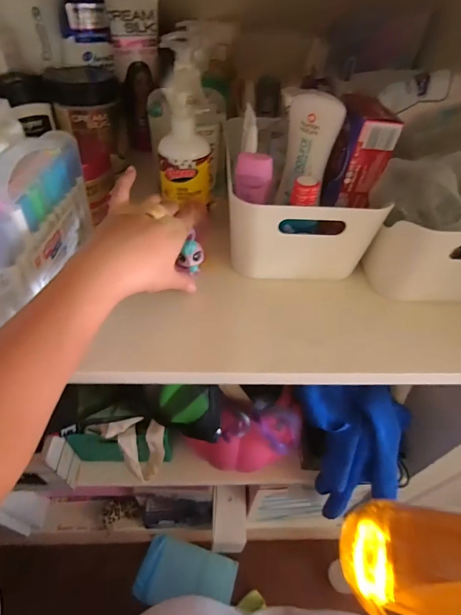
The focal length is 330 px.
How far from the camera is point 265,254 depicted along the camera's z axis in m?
0.366

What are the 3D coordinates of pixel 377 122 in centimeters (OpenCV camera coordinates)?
(13.9, -17.4, 31.6)

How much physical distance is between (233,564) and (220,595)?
6.5 centimetres

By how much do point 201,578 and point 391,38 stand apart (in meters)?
1.181

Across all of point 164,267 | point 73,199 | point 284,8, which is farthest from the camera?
point 284,8

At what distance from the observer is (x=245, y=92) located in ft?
1.776

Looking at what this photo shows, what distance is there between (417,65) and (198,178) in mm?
465

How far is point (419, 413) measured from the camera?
0.550 m

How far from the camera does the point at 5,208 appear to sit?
9.96 inches

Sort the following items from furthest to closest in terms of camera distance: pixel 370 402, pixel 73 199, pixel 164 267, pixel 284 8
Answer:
1. pixel 284 8
2. pixel 370 402
3. pixel 73 199
4. pixel 164 267

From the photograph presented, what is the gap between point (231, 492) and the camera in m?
0.741

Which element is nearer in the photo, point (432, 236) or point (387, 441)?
point (432, 236)

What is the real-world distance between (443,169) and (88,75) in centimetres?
48.6

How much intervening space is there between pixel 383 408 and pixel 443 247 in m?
0.237

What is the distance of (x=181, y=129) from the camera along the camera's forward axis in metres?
0.362

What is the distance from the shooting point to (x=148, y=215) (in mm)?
295

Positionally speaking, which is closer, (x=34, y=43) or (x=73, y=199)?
(x=73, y=199)

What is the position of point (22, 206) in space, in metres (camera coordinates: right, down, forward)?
(-0.167, -0.081, 0.269)

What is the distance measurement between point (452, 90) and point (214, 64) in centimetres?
33.3

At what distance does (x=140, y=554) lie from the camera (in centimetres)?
82.2

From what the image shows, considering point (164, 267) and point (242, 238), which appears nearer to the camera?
point (164, 267)

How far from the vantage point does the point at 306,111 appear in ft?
1.106

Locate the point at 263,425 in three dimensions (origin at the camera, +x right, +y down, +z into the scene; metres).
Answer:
(0.045, 0.160, 0.454)
